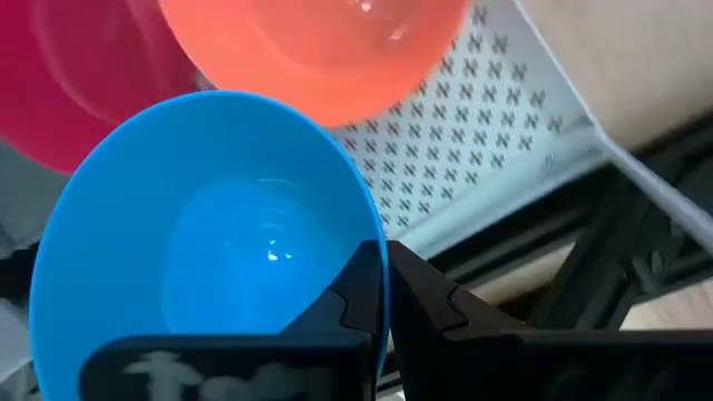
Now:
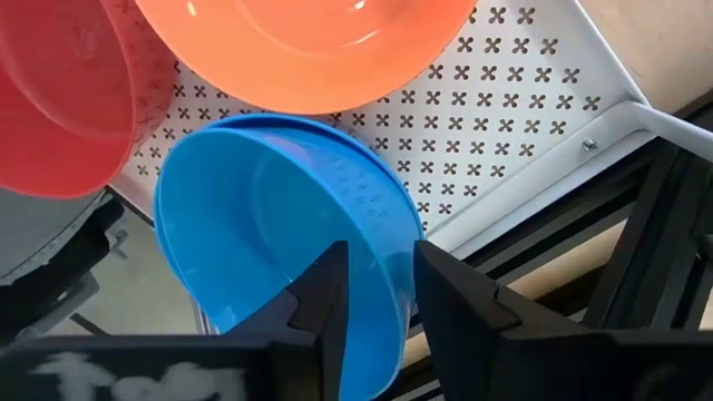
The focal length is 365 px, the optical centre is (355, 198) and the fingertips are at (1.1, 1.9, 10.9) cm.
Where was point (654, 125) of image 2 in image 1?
[605, 151]
